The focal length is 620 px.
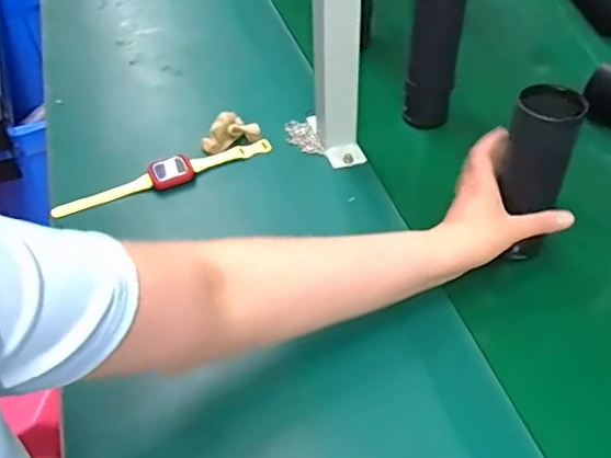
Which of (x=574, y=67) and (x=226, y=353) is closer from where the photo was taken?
(x=226, y=353)

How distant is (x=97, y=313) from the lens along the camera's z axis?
12.92 inches

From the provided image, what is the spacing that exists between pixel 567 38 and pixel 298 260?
0.729 metres

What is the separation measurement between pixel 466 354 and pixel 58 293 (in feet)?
1.075

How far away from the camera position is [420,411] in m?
0.496

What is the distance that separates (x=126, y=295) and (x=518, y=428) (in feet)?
1.019

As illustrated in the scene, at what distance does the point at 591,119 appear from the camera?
73.8 centimetres

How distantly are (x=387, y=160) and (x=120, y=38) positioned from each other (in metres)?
0.428

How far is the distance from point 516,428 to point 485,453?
3.0 cm

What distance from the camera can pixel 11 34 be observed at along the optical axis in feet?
3.919

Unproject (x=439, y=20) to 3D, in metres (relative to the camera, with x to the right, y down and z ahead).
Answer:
(0.141, -0.221, 0.652)

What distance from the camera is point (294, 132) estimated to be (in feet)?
2.347

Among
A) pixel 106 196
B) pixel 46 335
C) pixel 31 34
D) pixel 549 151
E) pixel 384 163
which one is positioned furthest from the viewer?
pixel 31 34

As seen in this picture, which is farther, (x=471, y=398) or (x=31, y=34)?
(x=31, y=34)

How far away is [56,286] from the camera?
318 mm

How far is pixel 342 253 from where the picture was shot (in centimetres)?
48.3

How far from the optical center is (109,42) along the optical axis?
2.903 feet

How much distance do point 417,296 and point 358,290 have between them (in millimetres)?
80

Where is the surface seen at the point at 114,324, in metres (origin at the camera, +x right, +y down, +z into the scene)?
(-0.105, 0.053, 0.338)

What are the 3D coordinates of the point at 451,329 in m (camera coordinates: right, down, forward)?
(0.122, 0.084, 0.518)

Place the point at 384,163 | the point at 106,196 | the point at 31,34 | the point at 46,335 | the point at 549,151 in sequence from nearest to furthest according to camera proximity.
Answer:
1. the point at 46,335
2. the point at 549,151
3. the point at 106,196
4. the point at 384,163
5. the point at 31,34

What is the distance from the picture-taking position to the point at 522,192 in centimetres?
54.7

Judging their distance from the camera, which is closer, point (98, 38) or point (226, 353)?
point (226, 353)
